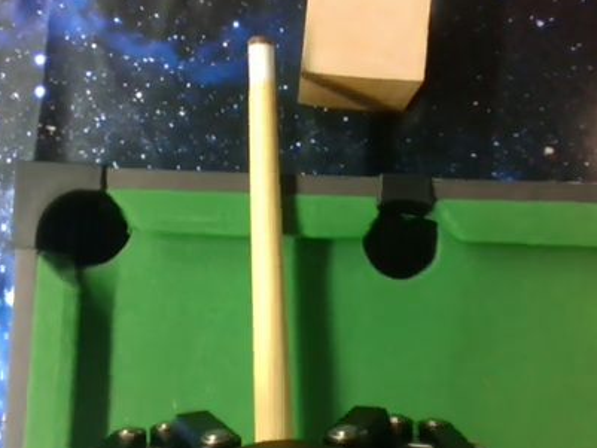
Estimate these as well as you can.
Q1. distance from camera to the cue stick at (x=270, y=238)? Tell me briefly.
A1. 24.1 centimeters.

Q2. Work out how far the surface at (x=58, y=116) is from the cue stick at (x=270, y=238). Tell me briefly.
A2. roughly 18.8 centimeters

Q3. If you stretched a string from the surface at (x=347, y=43) straight to the surface at (x=530, y=302), how long would it be? Tell me briefly.
A3. Somewhere around 14.7 centimeters.

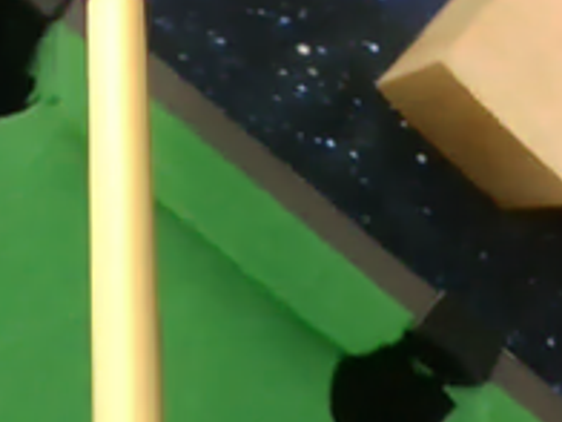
Q4. distance from camera to the surface at (x=213, y=320)? Tell me briefly.
A4. 35.1 centimeters.

Q5. Work out how far the surface at (x=322, y=33) is from the cue at (x=118, y=265). Tell me briefly.
A5. roughly 23.8 centimeters

Q6. If you stretched a string from the surface at (x=110, y=73) straight to the surface at (x=118, y=1), how long would it be? Tell me briefly.
A6. Somewhere around 1.4 centimeters.

